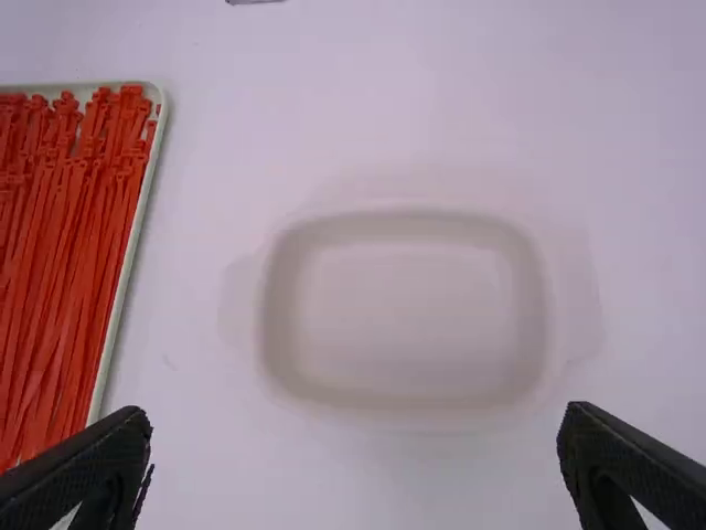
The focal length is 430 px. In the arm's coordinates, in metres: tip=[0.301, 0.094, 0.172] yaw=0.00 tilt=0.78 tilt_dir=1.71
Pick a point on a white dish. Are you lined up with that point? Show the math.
White dish: at (403, 224)
Going straight down, the gripper lands at: (399, 417)
Offset right in the image ≈ 0.007 m
Offset up in the image ≈ 0.131 m
Image right, in the arm's axes = (cos(yaw), sin(yaw)) = (cos(0.00), sin(0.00)) = (1.000, 0.000)
Image up, in the arm's axes = (-sin(yaw), cos(yaw)) = (0.000, 1.000)
Move = offset right · image right + offset up · image up = 0.007 · (1.000, 0.000) + 0.131 · (0.000, 1.000) = (0.007, 0.131) m
Goal = tip + move = (0.301, 0.094) + (0.007, 0.131) = (0.308, 0.225) m
Distance to move = √(0.007² + 0.131²) = 0.131 m
Lined up (within 0.02 m)? 0.131 ≥ 0.02, so no
